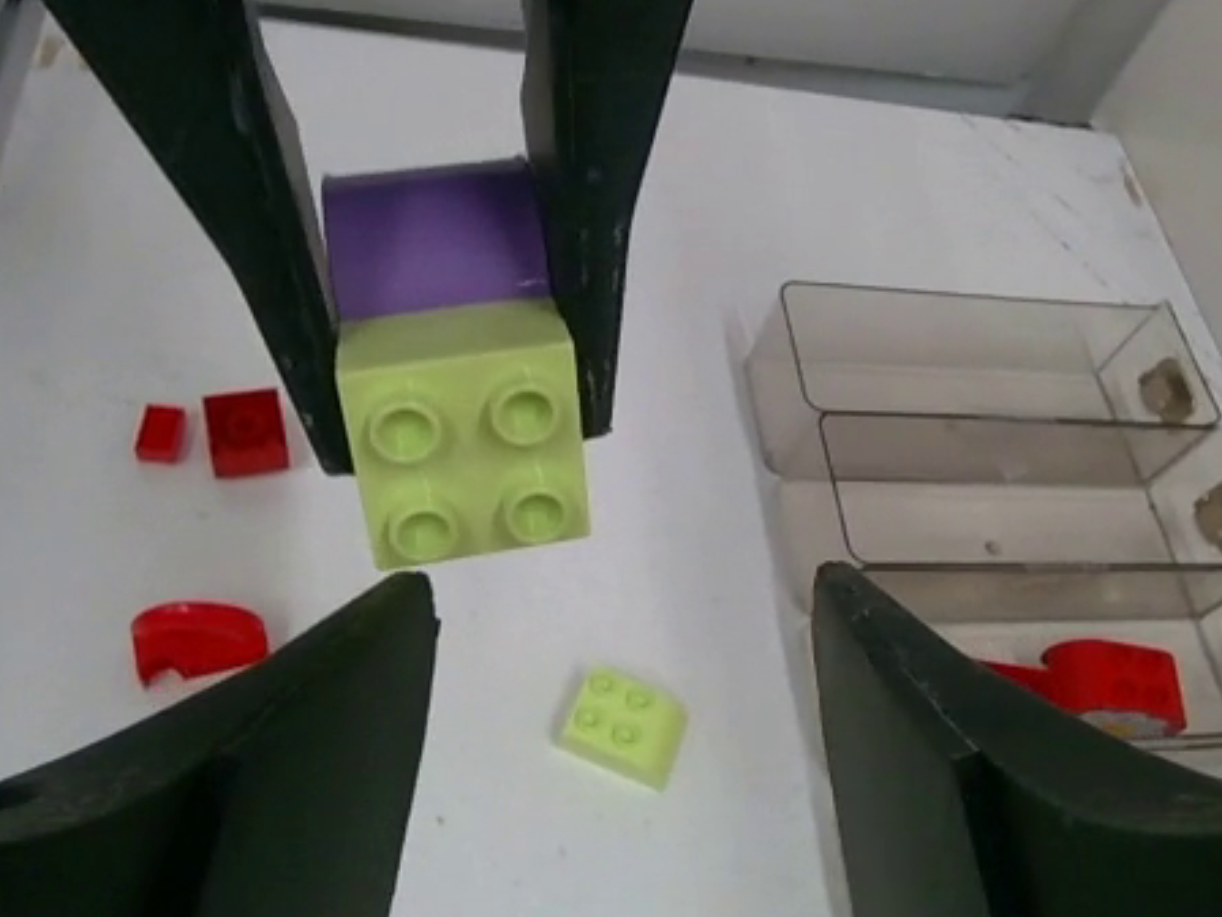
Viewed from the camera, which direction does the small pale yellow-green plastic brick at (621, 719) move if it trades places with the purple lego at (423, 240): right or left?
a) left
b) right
a
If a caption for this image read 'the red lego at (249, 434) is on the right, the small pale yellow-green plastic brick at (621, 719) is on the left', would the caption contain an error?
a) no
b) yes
b
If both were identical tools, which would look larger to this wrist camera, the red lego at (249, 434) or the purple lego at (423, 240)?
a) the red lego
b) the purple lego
b
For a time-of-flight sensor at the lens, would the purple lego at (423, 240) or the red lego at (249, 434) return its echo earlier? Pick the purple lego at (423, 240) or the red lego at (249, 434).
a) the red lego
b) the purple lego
b
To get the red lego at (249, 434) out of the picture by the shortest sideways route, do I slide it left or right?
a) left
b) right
a
